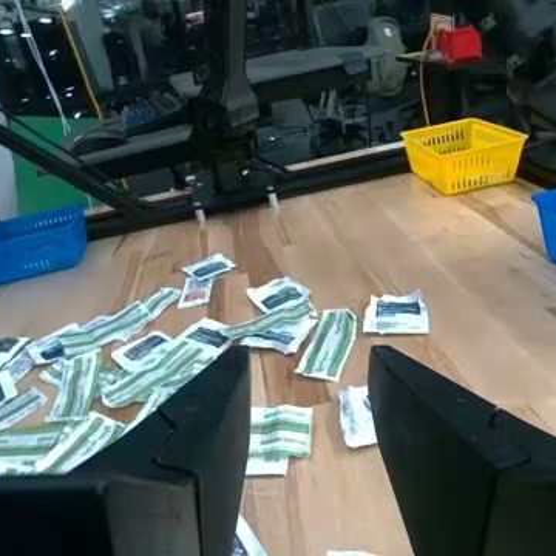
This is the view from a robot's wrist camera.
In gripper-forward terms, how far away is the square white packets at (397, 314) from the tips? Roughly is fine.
The square white packets at (397, 314): 11 in.
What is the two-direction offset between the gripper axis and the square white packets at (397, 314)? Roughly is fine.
Shift 4 in to the right and 4 in down.
